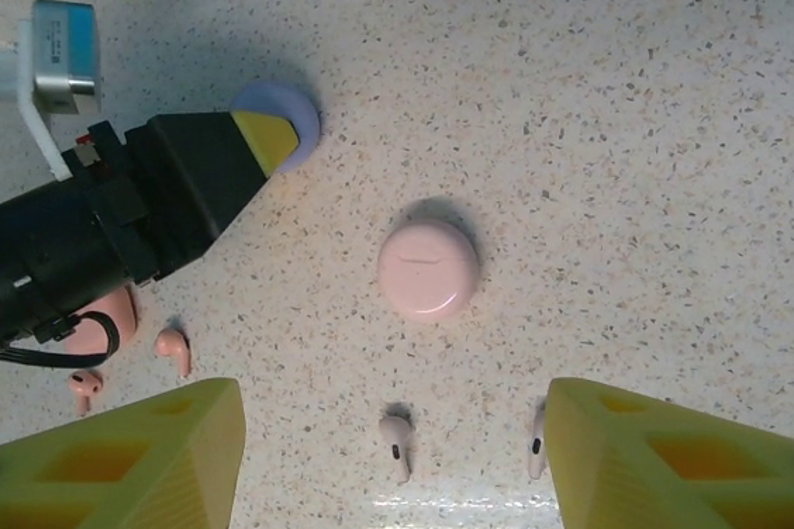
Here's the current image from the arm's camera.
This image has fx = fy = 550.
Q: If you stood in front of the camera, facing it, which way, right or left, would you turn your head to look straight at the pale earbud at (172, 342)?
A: right
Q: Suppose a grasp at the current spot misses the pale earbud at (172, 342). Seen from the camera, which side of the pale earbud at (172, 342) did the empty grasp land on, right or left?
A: right
